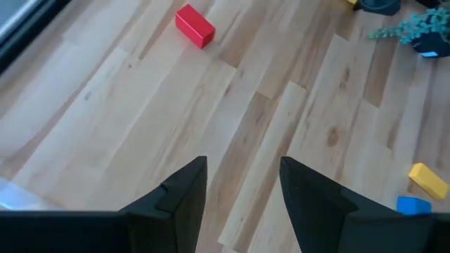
[request] Would nudging the small blue cube at pixel column 413, row 206 rightward in the camera's view give it more room from the red bar?
[reply] yes
[request] Is it true or false that the red bar lies on the side of the small yellow block at pixel column 422, row 176 opposite the left?
[reply] false
[request] If someone viewed this photo upside down, would the red bar look higher than the small blue cube at pixel column 413, row 206 to them?
[reply] no
[request] Once the picture is rotated 180 degrees, which would have the smaller top-origin y pixel value, the small yellow block at pixel column 422, row 176 or the red bar?
[reply] the small yellow block
